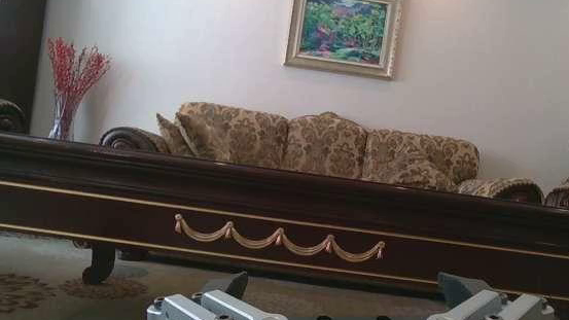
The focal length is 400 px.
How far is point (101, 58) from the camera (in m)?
2.87
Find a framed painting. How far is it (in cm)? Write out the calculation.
Location: (344, 25)
Edges: (292, 21), (398, 36)
Size in pixels = √((398 − 292)² + (36 − 21)²) = 107 px
Physical size ≈ 78.2 cm
Distance = focal length × physical size ÷ size in pixels = 400 × 78.2 ÷ 107 = 292.3 cm
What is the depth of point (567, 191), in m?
1.83
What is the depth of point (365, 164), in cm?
263.7
